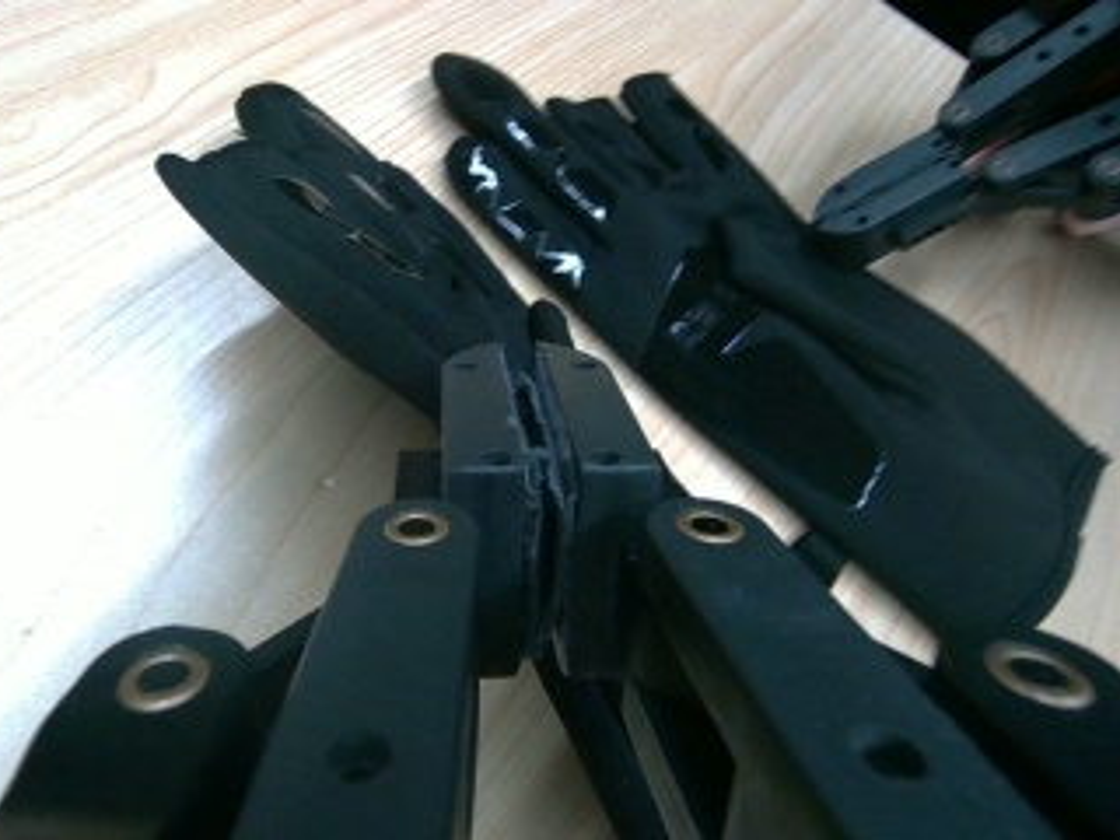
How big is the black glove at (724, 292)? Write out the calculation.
Actual size ≈ 22.9 cm
Endpoints: (447, 56), (1065, 582)
Size in pixels = √((1065 − 447)² + (582 − 56)²) = 812 px
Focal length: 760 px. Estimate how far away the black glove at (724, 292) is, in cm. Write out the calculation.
Distance = focal length × actual size ÷ size in pixels = 760 × 22.9 ÷ 812 = 21.4 cm
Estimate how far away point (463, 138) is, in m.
0.226
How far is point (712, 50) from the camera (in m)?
0.289
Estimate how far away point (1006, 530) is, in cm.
19.9
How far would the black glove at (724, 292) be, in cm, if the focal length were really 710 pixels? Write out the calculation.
Distance = focal length × actual size ÷ size in pixels = 710 × 22.9 ÷ 812 = 20.0 cm
